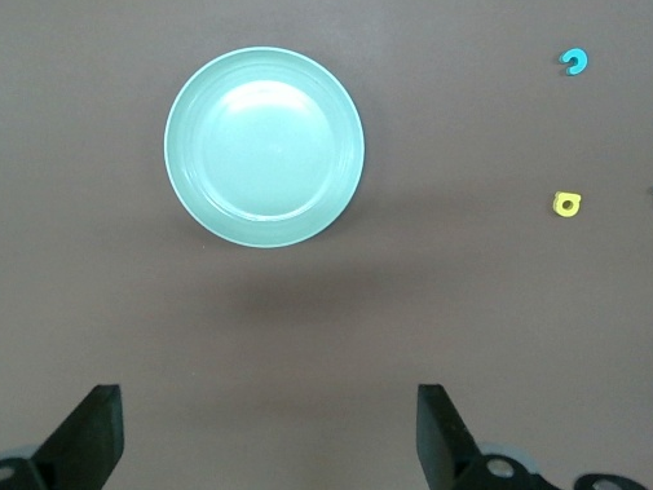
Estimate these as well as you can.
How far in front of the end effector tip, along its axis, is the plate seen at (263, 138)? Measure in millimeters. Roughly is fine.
approx. 359 mm

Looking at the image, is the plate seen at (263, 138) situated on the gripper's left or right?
left

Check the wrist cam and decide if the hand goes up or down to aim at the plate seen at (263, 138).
up

